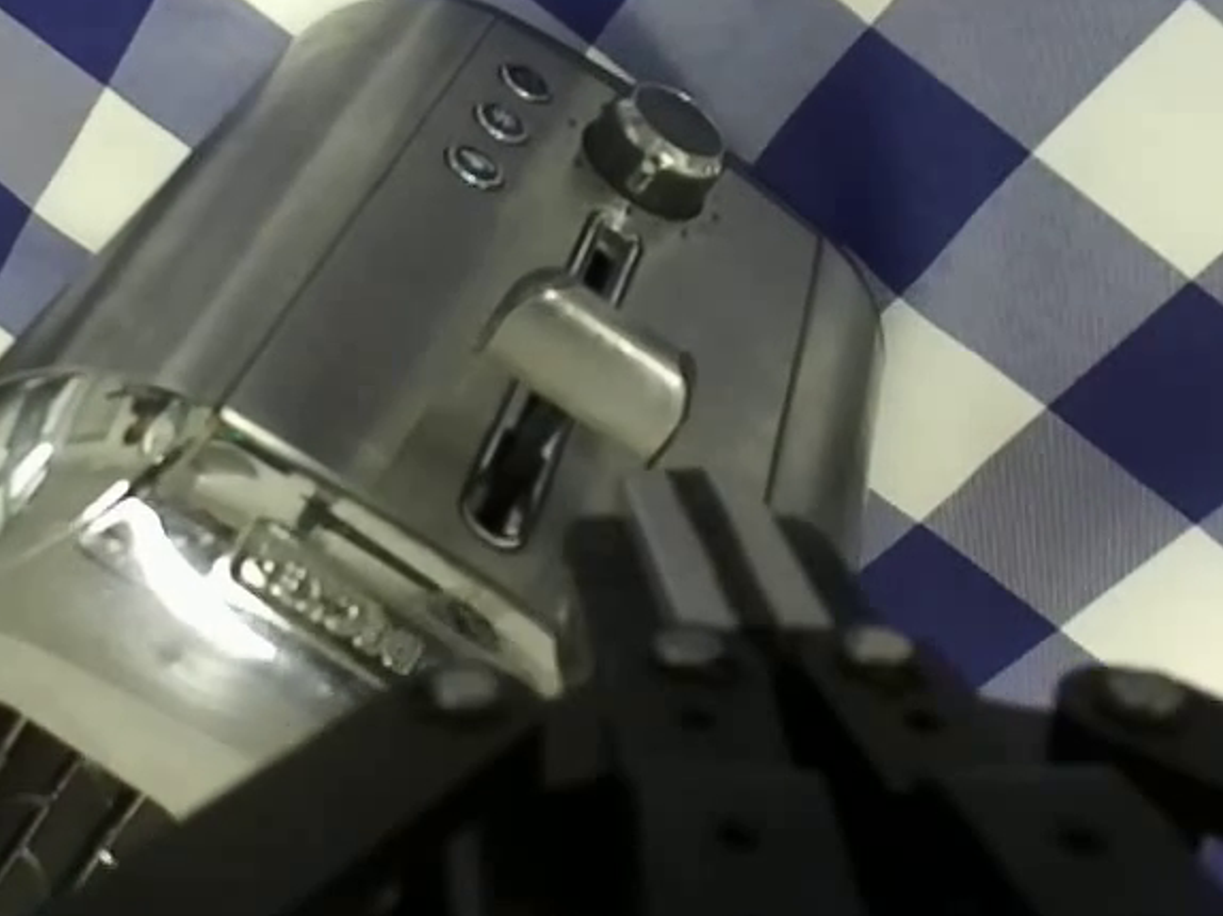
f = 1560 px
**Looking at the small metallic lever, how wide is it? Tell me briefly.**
About 0.016 m.

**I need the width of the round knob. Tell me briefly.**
About 0.024 m.

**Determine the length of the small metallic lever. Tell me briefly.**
Somewhere around 0.032 m.

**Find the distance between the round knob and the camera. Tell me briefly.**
Around 0.289 m.

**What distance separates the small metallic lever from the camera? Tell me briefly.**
Close to 0.232 m.

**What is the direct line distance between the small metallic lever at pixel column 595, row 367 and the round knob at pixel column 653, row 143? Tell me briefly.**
Close to 0.074 m.

